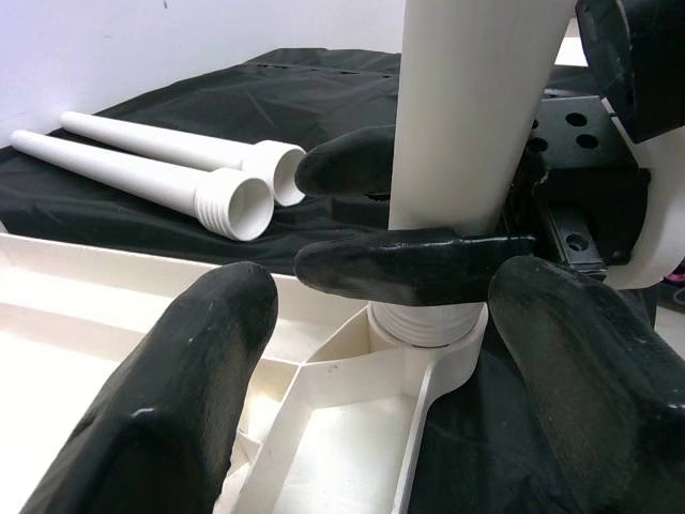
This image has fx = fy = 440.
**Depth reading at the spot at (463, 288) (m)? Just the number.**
0.125

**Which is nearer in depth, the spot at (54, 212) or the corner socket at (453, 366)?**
corner socket at (453, 366)

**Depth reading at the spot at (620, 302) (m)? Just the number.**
0.068

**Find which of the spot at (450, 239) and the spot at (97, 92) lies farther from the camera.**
spot at (97, 92)

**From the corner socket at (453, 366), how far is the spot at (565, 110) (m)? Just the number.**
0.108

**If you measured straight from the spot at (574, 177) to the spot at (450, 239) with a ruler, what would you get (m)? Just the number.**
0.040

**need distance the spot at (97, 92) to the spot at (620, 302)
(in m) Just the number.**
0.591

